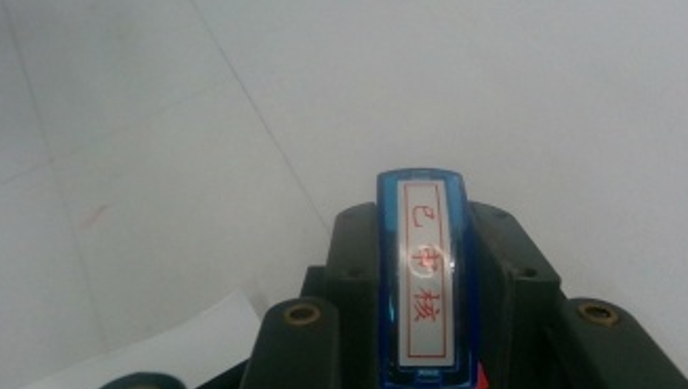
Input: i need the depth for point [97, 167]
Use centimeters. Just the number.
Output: 21.3
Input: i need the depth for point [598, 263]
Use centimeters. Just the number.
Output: 16.1
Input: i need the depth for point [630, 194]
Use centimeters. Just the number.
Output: 17.3
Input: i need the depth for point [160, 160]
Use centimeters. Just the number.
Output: 21.0
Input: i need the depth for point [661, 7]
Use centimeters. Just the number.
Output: 22.0
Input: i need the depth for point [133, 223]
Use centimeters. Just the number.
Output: 19.6
